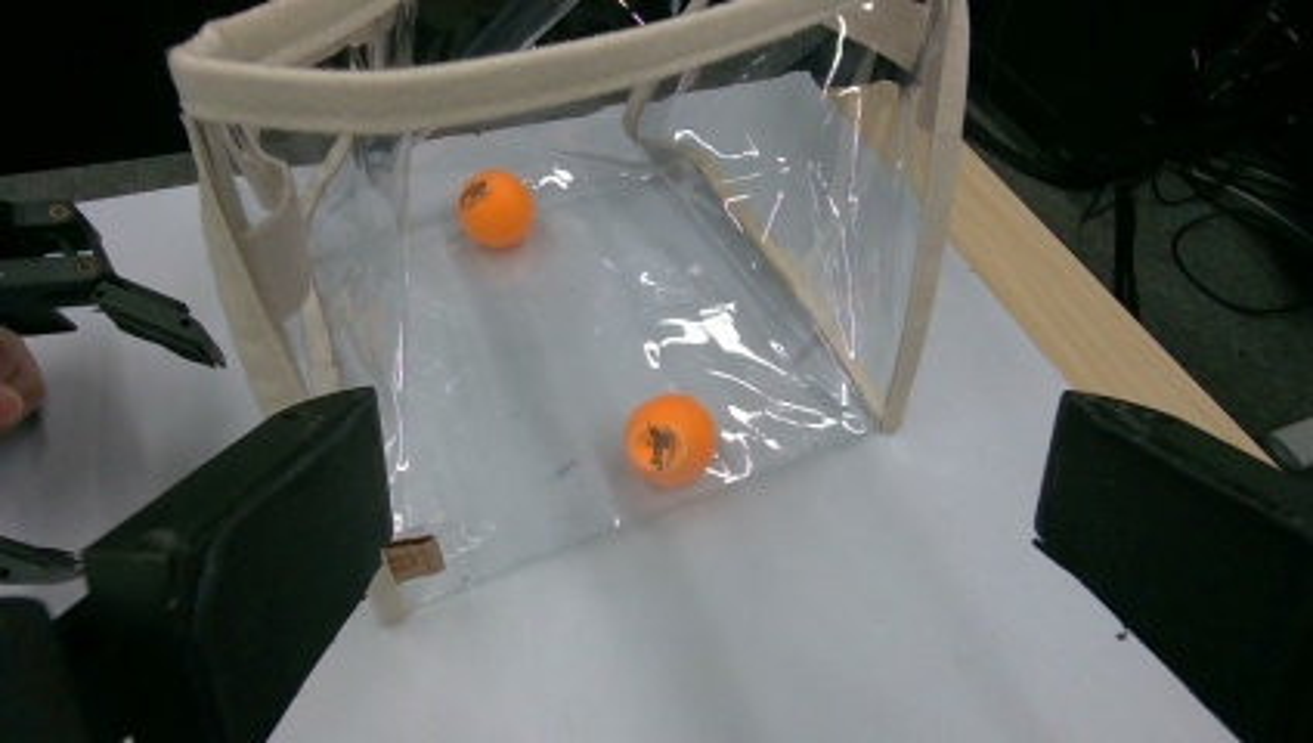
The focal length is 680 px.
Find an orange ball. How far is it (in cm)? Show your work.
Pixel: (673, 425)
Opposite edges: (638, 407), (704, 473)
Apparent span = sqrt((704 - 638)^2 + (473 - 407)^2) = 93 px
Real span ≈ 3.9 cm
Distance = focal length * real span / apparent span = 680 * 3.9 / 93 = 28.5 cm
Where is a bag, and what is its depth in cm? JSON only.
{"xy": [673, 335], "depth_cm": 35.3}
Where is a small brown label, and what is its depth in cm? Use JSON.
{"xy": [413, 555], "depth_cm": 23.4}
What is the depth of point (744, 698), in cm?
26.0
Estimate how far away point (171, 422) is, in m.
0.302
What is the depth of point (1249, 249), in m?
1.367
